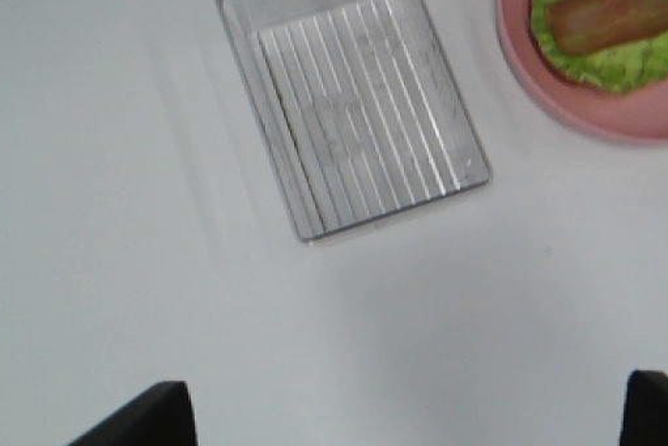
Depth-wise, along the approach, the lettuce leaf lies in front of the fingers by 36 cm.
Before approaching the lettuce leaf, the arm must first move 16 cm to the right and 3 cm up.
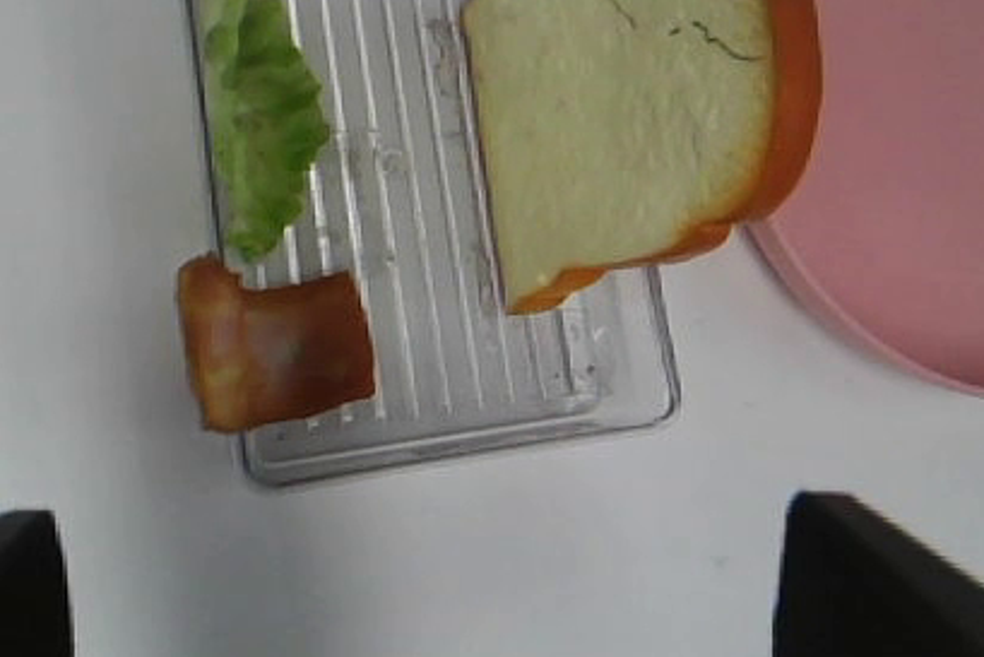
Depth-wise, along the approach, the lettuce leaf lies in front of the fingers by 28 cm.
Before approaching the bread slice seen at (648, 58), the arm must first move 7 cm to the right and 1 cm up.
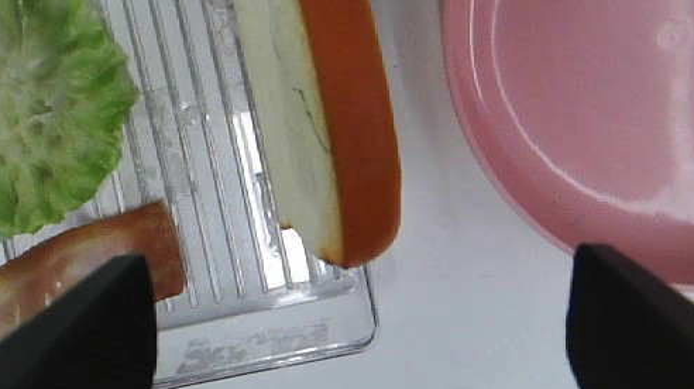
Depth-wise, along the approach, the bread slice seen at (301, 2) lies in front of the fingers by 7 cm.
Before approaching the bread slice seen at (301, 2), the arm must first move 1 cm to the left and 4 cm up.
